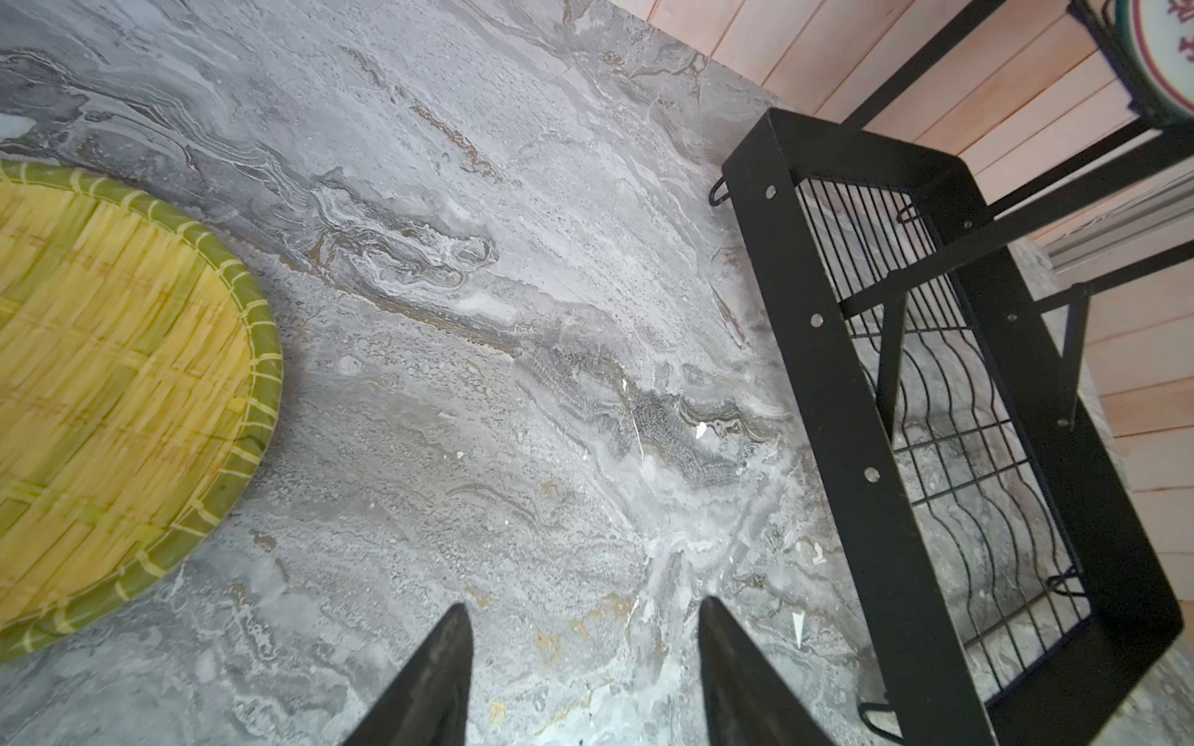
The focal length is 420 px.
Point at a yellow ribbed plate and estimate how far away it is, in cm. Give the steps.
Pixel: (138, 335)
Edges: (141, 191), (141, 591)
Size in the image = 591 - 191 = 400 px
Real size ≈ 15.5 cm
Depth = focal length * real size / size in the image = 420 * 15.5 / 400 = 16.3 cm
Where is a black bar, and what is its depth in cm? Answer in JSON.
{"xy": [897, 306], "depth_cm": 23.7}
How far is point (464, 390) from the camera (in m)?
0.234
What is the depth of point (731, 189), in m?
0.332
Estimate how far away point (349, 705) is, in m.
0.177
